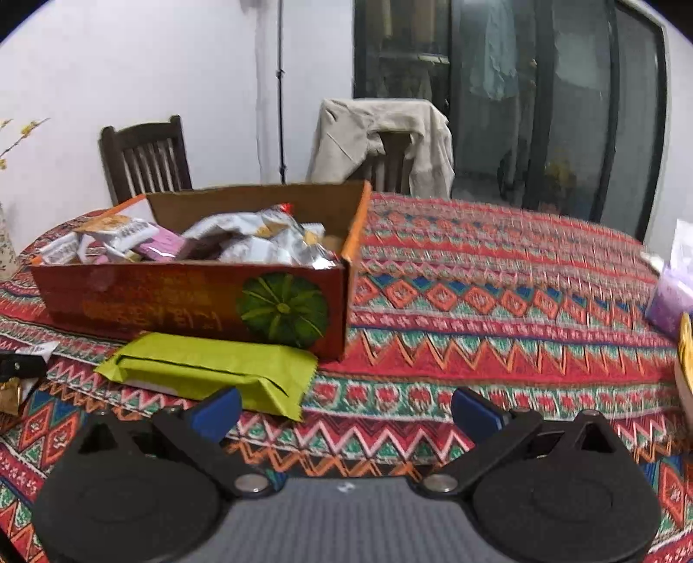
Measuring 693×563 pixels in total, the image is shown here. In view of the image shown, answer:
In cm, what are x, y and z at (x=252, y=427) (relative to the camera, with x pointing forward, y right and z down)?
(16.6, -5.3, 6.4)

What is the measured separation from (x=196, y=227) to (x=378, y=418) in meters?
0.193

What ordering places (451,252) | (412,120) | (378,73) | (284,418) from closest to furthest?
(284,418)
(451,252)
(412,120)
(378,73)

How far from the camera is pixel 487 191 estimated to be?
2028 mm

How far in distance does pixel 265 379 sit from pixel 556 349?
217 millimetres

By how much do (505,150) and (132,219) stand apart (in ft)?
7.520

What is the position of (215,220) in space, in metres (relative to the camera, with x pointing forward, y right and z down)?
(0.226, -0.102, -0.071)

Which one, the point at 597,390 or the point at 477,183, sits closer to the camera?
the point at 597,390

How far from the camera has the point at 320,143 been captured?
43.43 inches

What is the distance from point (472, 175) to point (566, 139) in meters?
0.756

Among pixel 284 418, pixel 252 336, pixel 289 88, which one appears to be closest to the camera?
pixel 284 418

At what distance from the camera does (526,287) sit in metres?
0.298

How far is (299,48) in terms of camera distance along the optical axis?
1293mm

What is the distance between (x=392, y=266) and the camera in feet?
1.074

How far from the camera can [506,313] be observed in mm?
259

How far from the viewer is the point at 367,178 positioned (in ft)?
3.883

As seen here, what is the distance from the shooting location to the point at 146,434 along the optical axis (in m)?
0.073

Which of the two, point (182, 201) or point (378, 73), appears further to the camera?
point (378, 73)

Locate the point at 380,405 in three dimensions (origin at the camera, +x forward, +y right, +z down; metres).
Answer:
(0.181, 0.019, 0.054)

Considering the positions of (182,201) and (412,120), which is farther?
(412,120)

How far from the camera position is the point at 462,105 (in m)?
1.711

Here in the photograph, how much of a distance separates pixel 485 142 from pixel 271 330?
2.265m

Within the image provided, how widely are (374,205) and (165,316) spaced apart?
397 mm
